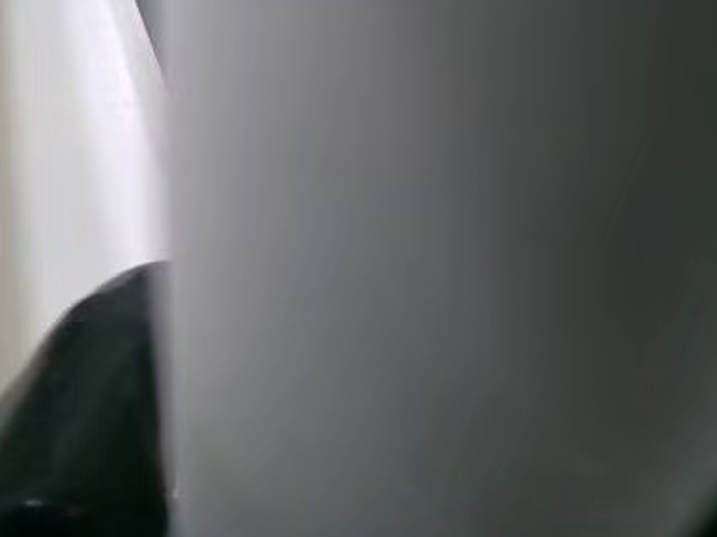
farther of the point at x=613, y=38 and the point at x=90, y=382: the point at x=90, y=382
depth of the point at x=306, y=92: 2 inches
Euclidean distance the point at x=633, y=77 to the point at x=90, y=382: 2 inches
